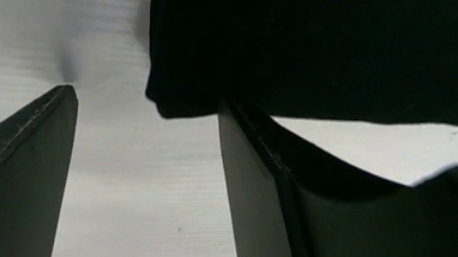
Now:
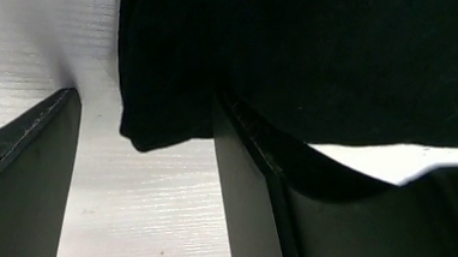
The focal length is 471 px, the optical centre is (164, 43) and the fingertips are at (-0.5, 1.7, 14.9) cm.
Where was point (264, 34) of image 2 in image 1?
[298, 3]
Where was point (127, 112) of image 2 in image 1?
[154, 73]
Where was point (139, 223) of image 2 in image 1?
[157, 198]
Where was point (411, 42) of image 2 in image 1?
[448, 17]
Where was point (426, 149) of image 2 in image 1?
[456, 130]
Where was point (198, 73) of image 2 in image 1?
[228, 42]
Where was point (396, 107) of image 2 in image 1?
[426, 86]
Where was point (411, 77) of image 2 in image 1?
[445, 54]
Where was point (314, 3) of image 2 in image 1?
out of view
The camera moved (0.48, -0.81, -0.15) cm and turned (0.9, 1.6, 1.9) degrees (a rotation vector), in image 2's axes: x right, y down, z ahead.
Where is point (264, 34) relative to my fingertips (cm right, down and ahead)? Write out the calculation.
In image 1: (298, 3)
Lens distortion: small
With the camera's turn undone = (298, 3) rotated by (-0.9, -1.6, -1.9) degrees = (282, 7)
Shift in y = 7 - 34 = -27 px
Pixels from centre = 7 - 43 = -36 px
Depth = (focal length * move down - pixels from centre * move ahead) / shift = (471 * (-0.81) - (-36) * (-0.15)) / (-27) = (-381.51 - 5.4) / (-27) = -386.91 / (-27) = 14.3 cm
Right of the camera = (x - centre x) * depth / focal length = (264 - 164) * 14.3 / 471 = 3.0 cm
Down from the camera = (y - centre y) * depth / focal length = (34 - 43) * 14.3 / 471 = -0.3 cm
Offset = (right, down, depth) - fingertips = (3.0, -0.3, 14.3) - (-0.5, 1.7, 14.9) = (3.5, -2.0, -0.6) cm
Is that point where the fingertips would close? maybe
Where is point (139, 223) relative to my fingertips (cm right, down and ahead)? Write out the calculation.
In image 1: (157, 198)
Lens distortion: small, but the point shifts too little to triangulate reliably
Estimated depth ≈ 20.6 cm
Right of the camera = (x - centre x) * depth / focal length = (139 - 164) * 20.6 / 471 = -1.1 cm
Down from the camera = (y - centre y) * depth / focal length = (223 - 43) * 20.6 / 471 = 7.9 cm
Offset = (right, down, depth) - fingertips = (-1.1, 7.9, 20.6) - (-0.5, 1.7, 14.9) = (-0.6, 6.2, 5.7) cm
Is that point where the fingertips would close? no
